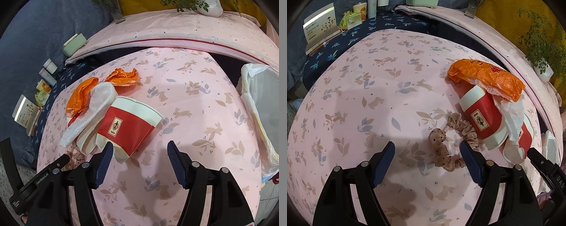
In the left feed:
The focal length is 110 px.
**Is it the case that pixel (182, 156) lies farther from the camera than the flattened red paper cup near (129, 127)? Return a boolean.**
false

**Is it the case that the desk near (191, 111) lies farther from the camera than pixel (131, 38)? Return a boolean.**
false

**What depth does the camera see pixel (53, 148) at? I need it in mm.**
250 mm

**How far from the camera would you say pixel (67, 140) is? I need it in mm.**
136 mm

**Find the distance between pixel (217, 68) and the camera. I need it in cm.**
17.1 cm

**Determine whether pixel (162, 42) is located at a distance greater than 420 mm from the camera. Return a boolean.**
false

